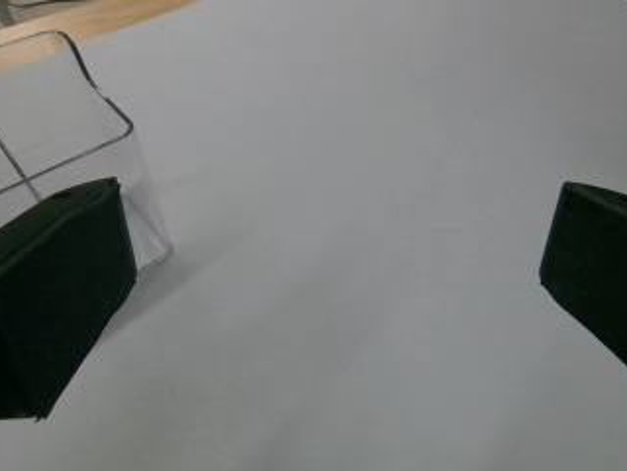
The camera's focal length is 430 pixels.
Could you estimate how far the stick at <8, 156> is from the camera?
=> 192 mm
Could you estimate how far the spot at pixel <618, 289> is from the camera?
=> 72 mm
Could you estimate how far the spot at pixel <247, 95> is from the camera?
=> 319 mm
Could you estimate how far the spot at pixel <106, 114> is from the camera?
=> 178 mm
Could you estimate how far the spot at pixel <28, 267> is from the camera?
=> 61 mm
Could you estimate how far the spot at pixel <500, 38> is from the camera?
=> 394 mm
